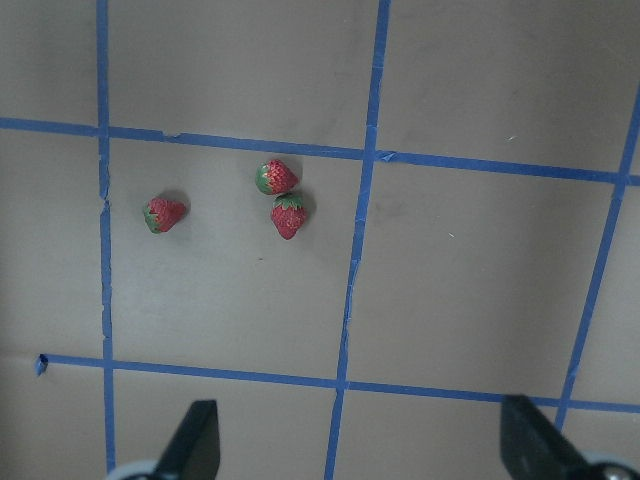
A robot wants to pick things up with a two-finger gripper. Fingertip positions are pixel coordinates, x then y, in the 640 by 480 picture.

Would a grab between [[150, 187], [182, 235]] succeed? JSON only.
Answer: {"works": true}

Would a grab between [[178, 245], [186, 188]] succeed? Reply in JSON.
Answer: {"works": false, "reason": "slips"}

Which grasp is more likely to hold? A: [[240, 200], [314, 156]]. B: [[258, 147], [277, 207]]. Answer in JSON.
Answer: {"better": "A", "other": "blocked"}

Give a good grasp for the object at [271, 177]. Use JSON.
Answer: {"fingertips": [[247, 198], [304, 155]]}

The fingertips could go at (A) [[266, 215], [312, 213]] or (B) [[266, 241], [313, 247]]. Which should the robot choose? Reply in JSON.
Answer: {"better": "A", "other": "slips"}

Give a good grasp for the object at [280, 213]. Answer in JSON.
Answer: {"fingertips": [[261, 214], [315, 216]]}

